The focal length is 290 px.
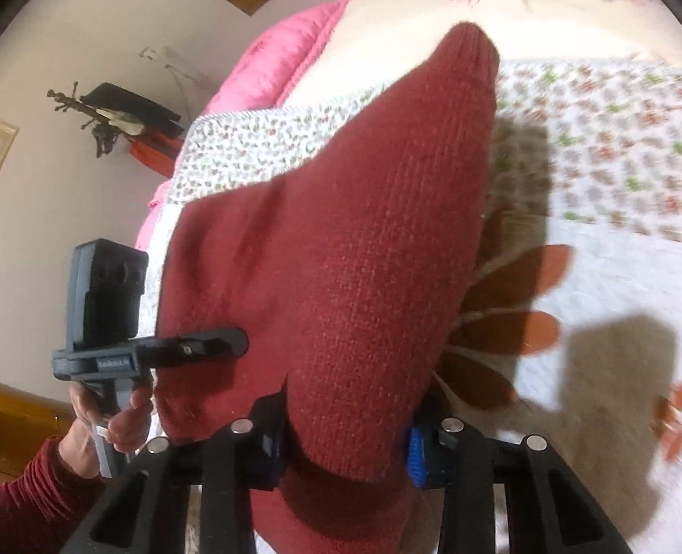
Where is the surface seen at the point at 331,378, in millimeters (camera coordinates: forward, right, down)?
(87, -3, 32)

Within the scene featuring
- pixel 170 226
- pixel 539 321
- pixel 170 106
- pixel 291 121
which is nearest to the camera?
pixel 539 321

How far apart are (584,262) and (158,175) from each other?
7.258 feet

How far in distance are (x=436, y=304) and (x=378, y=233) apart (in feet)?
0.093

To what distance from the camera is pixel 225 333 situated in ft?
0.548

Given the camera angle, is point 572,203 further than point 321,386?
Yes

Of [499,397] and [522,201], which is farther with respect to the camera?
[522,201]

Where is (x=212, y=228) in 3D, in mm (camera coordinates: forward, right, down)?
(206, -99, -39)

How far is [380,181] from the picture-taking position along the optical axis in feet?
0.305

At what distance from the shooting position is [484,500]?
0.042 m

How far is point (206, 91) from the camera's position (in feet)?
5.877

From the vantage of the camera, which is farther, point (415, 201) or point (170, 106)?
point (170, 106)

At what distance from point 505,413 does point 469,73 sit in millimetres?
172

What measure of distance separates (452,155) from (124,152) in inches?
86.58

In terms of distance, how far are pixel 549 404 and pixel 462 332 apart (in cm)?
7.1

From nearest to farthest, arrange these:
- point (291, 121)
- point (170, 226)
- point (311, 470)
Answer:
point (311, 470)
point (291, 121)
point (170, 226)

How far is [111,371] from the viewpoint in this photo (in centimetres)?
12.6

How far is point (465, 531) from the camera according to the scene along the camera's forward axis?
36mm

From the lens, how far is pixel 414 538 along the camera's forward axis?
126mm

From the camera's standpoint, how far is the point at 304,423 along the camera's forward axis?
0.277 feet

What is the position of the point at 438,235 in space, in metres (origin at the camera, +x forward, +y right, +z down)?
(0.084, 0.030, -0.013)

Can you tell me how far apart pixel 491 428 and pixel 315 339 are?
0.121 m

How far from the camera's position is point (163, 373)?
0.188m
